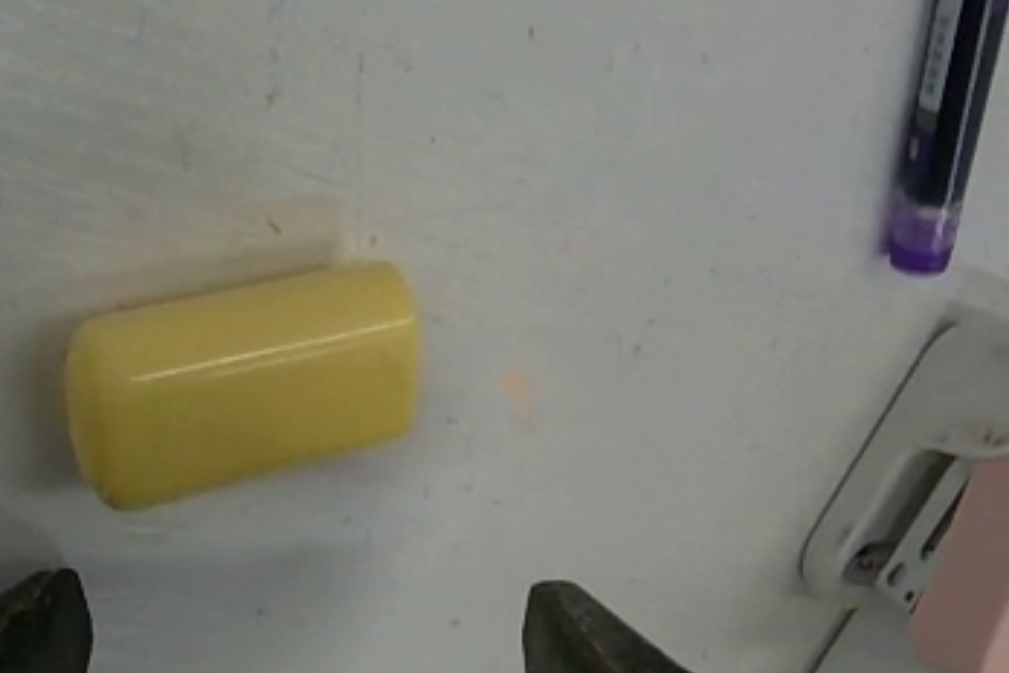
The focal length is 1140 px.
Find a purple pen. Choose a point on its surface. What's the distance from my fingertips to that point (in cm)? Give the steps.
Where the fingertips would meet: at (299, 597), depth ≈ 14.9 cm
Purple pen: at (972, 7), depth ≈ 16.3 cm
Forward = object depth - fingertip depth = 16.3 - 14.9 = 1.4 cm
Right of the fingertips ≈ 9.7 cm
Down from the fingertips ≈ -8.4 cm
Distance = √(forward² + right² + down²) = √(1.4² + 9.7² + (-8.4)²) = 12.9 cm
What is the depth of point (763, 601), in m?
0.235
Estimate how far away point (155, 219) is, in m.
0.131
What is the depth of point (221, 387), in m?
0.128
